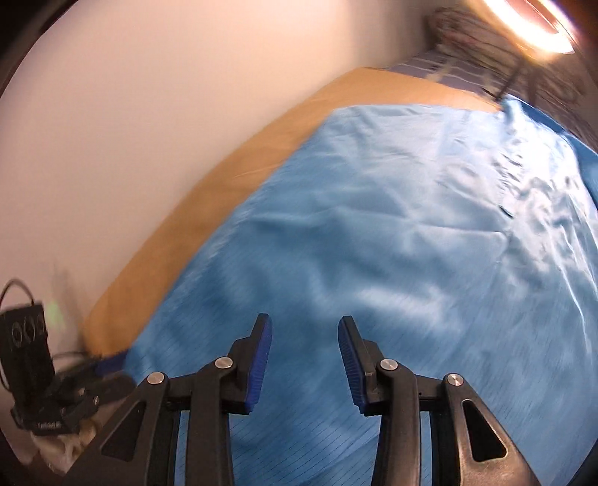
From where the camera is, is the point at (449, 258) the more distant one compared to the point at (151, 143)? No.
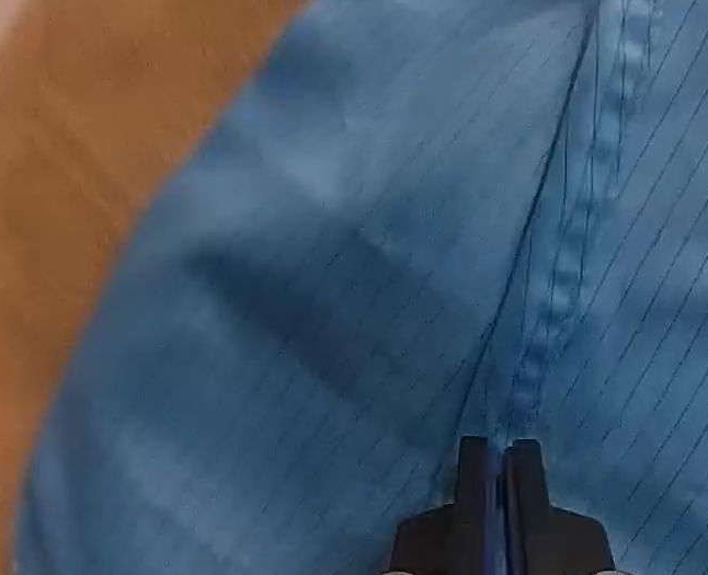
From where the camera is, is the point at (448, 524) the more distant one compared to the point at (522, 11)? No.
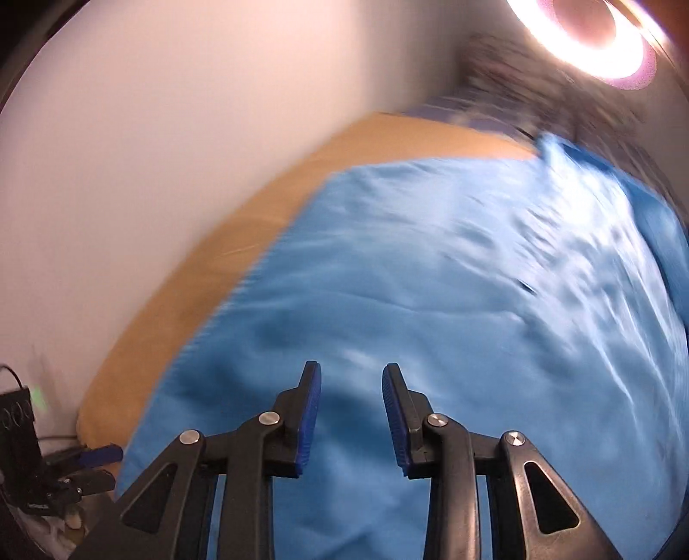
From where the camera is, is the point at (337, 159) the more distant one compared to the point at (323, 125)? No.
